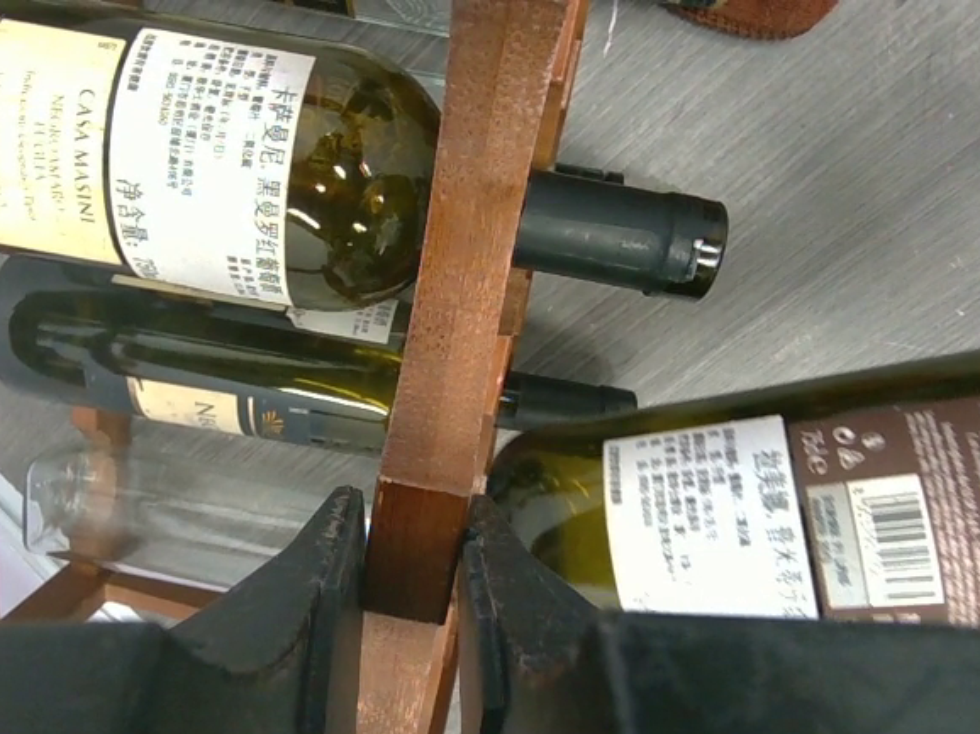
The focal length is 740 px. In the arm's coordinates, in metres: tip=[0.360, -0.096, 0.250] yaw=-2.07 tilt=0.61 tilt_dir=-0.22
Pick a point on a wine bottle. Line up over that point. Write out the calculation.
Wine bottle: pixel (177, 360)
Spot straight below the gripper: (502, 318)
Gap right in the picture ≈ -0.134 m
Gap up in the picture ≈ -0.009 m
Picture right, in the arm's axes = (cos(yaw), sin(yaw)) = (cos(-2.07), sin(-2.07)) = (-0.479, -0.878)
Picture up, in the arm's axes = (-sin(yaw), cos(yaw)) = (0.878, -0.479)
Move = gap right × picture right + gap up × picture up = -0.134 × (-0.479, -0.878) + (-0.009) × (0.878, -0.479) = (0.056, 0.122) m
New position = tip + move = (0.360, -0.096) + (0.056, 0.122) = (0.416, 0.026) m
Distance to move = √(0.056² + 0.122²) = 0.134 m
Lined up before the move (within 0.02 m)? 0.134 ≥ 0.02, so no
